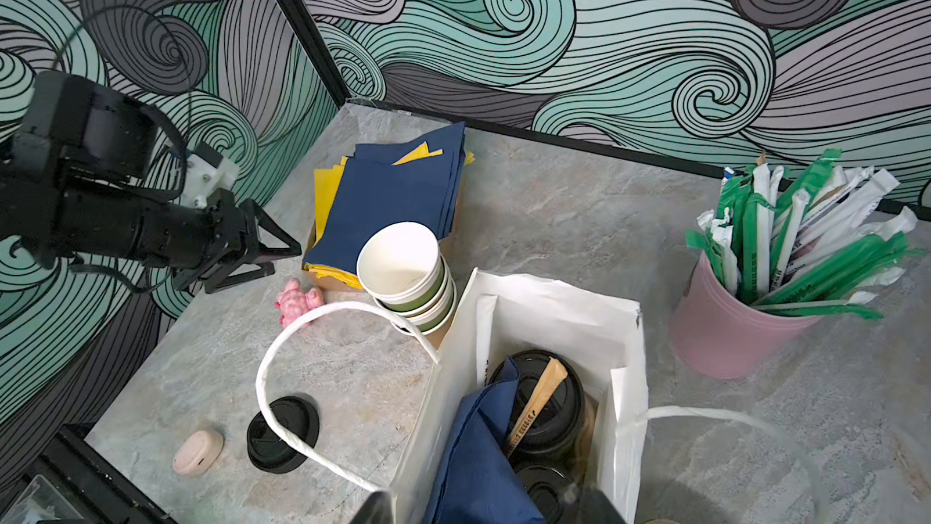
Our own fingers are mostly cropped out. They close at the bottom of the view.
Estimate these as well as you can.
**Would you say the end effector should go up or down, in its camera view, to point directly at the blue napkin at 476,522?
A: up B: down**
B

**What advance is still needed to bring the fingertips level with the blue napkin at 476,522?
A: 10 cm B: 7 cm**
A

